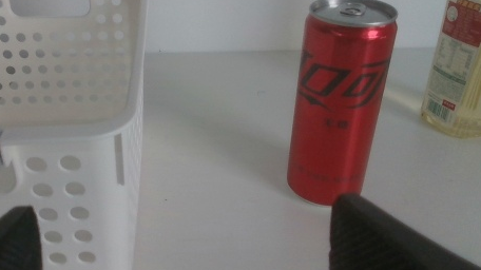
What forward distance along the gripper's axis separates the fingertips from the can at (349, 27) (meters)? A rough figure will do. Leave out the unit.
0.19
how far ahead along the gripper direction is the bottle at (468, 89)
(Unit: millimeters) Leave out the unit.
309
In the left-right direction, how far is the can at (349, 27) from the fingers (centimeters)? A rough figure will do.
right 10
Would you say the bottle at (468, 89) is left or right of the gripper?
right
